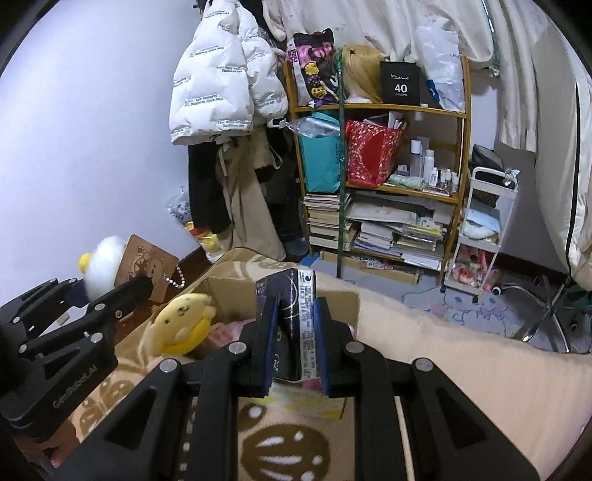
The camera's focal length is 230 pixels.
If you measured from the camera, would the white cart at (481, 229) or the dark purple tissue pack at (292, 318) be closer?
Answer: the dark purple tissue pack
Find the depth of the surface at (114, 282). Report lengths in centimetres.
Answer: 12.7 cm
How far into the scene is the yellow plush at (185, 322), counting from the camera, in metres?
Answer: 0.226 m
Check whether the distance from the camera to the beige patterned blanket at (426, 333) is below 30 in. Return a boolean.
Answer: true
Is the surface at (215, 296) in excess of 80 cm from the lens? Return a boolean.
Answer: false
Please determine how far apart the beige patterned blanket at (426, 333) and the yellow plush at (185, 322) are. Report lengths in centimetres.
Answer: 36.7 cm
